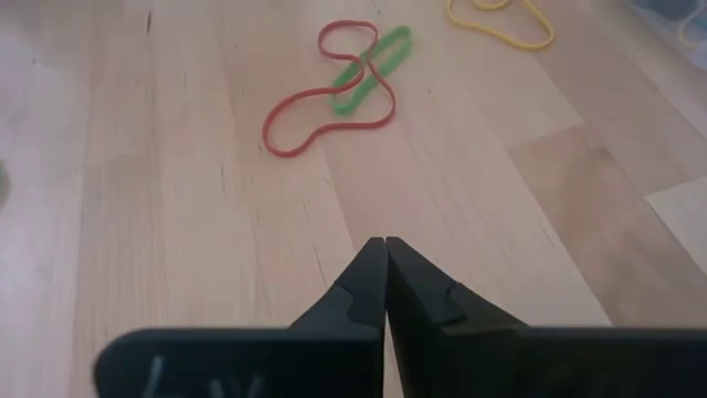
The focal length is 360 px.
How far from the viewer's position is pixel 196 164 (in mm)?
213

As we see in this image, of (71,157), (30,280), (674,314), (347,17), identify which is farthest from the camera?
(347,17)

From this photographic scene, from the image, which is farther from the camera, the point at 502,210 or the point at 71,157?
the point at 71,157

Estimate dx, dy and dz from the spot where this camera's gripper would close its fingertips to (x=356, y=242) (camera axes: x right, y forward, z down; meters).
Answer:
(-0.009, 0.071, 0.003)

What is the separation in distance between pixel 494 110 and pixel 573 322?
0.392 feet

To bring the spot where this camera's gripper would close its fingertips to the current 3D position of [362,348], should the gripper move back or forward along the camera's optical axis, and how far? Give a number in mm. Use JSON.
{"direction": "back", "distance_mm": 75}

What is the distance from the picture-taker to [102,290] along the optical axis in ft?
0.597

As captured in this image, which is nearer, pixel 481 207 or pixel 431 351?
pixel 431 351

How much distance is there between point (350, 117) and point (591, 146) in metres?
0.134

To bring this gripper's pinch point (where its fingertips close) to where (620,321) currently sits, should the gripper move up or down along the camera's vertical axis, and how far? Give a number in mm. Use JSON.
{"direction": "down", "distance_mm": 33}

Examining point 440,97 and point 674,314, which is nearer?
point 674,314

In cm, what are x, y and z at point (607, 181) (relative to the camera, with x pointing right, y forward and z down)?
(12.9, 18.2, -0.9)

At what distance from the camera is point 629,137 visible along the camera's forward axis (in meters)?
0.192

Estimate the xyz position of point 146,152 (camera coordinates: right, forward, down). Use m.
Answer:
(-0.128, 0.221, -0.030)

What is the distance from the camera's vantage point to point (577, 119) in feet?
0.656

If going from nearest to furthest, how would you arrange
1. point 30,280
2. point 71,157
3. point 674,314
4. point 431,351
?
point 431,351, point 674,314, point 30,280, point 71,157

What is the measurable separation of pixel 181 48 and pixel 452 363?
286mm

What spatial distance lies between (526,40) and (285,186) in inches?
7.13

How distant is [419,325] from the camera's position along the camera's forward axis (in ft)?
0.234

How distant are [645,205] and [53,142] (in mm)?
346

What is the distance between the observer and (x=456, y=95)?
217 mm

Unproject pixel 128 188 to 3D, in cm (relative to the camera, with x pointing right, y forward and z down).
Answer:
(-13.2, 20.9, -0.7)

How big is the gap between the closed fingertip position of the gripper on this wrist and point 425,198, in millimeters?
85

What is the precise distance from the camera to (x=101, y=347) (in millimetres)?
169

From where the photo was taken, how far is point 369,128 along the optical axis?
0.212 meters

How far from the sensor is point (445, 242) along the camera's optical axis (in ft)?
0.575

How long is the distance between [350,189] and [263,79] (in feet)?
0.346
